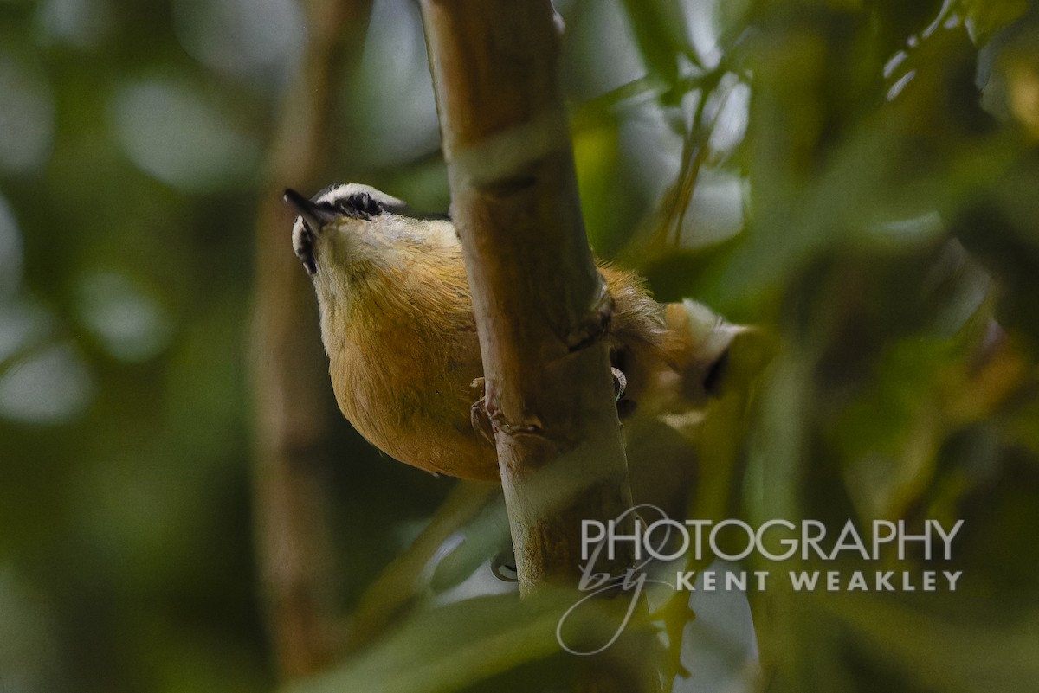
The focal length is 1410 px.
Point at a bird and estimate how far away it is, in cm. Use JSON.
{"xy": [440, 342], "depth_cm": 25.9}
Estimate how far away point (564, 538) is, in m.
0.220
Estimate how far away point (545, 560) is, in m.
0.221
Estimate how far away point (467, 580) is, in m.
0.235
